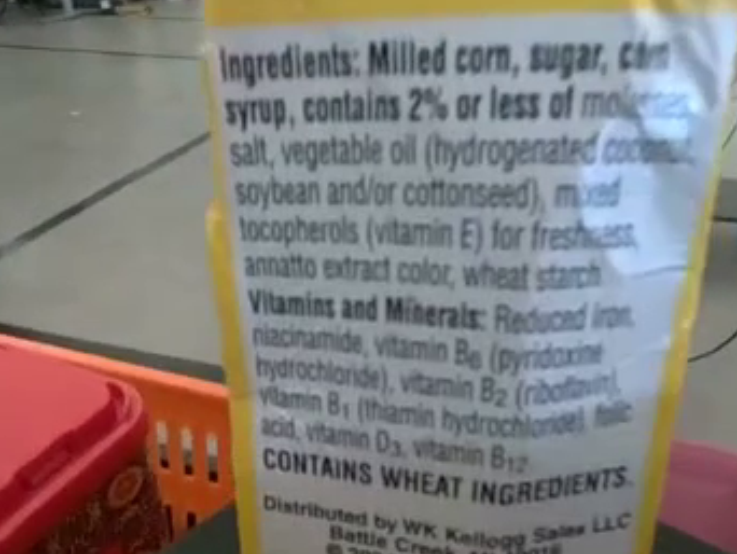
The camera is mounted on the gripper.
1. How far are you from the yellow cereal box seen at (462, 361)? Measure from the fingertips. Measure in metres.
roughly 0.055 metres
